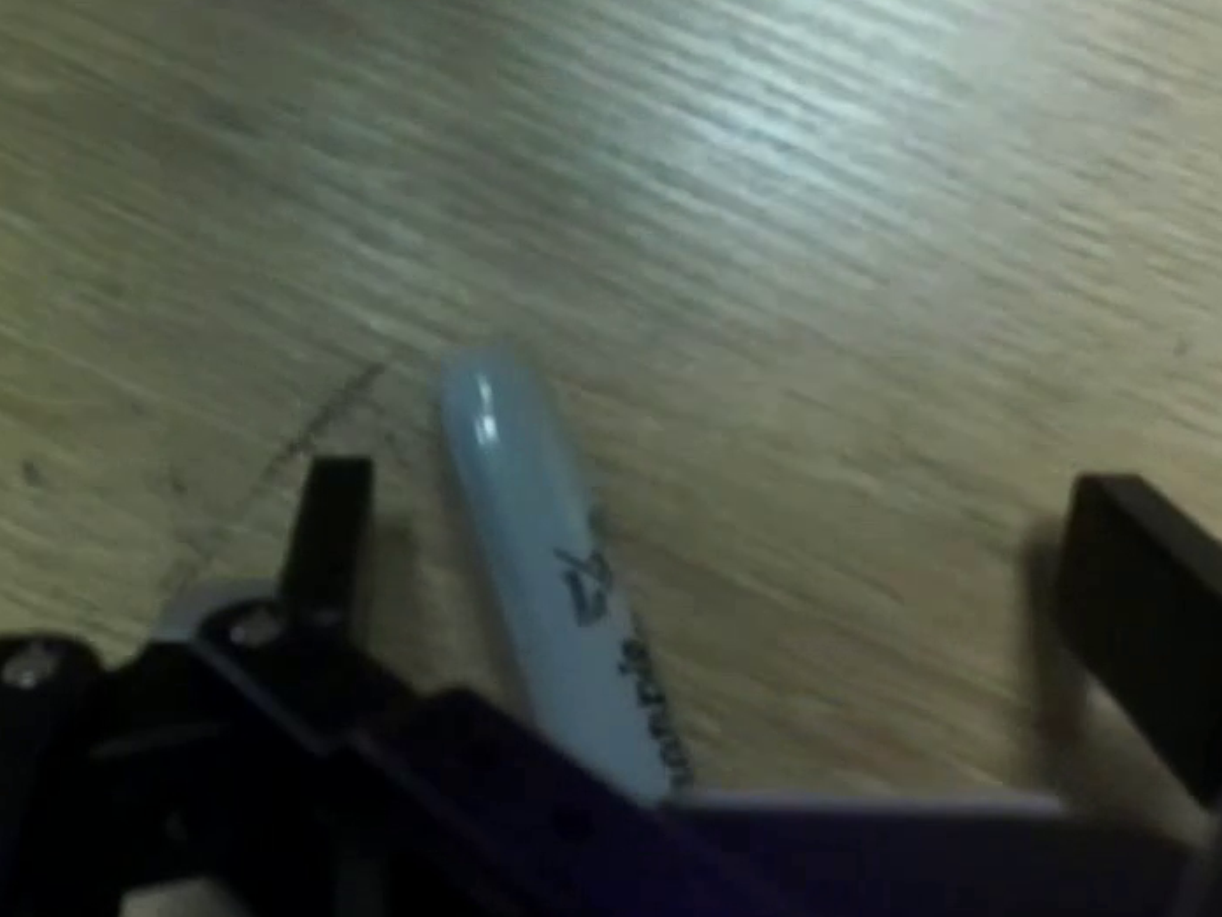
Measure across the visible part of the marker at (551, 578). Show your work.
Physical size: about 1.5 cm
Edge pixels: (493, 600), (606, 558)
Apparent size = sqrt((606 - 493)^2 + (600 - 558)^2) = 121 px
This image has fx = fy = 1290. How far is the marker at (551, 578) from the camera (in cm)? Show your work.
Distance = focal length * physical size / apparent size = 1290 * 1.5 / 121 = 16.0 cm
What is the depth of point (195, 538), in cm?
17.7
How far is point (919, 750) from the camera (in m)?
0.17
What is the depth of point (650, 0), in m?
0.18
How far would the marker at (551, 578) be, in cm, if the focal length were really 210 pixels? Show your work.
Distance = focal length * physical size / apparent size = 210 * 1.5 / 121 = 2.6 cm
